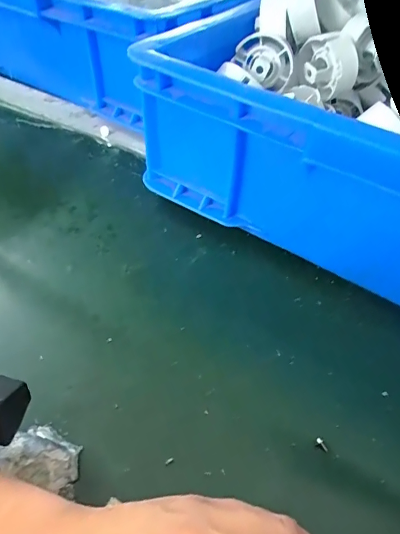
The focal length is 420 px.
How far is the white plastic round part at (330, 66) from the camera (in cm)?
36.8
